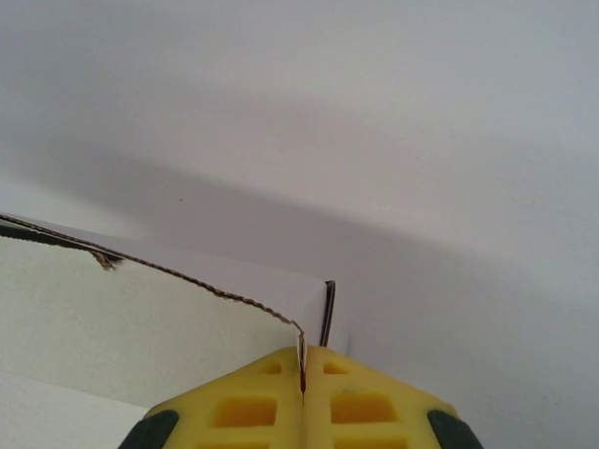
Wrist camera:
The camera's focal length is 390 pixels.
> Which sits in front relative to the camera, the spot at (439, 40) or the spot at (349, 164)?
spot at (349, 164)
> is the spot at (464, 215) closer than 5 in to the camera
no
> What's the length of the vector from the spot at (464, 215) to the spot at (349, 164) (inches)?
3.0
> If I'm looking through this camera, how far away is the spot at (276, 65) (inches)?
11.7
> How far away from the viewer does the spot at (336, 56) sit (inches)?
11.6
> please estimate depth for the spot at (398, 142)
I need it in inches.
9.9
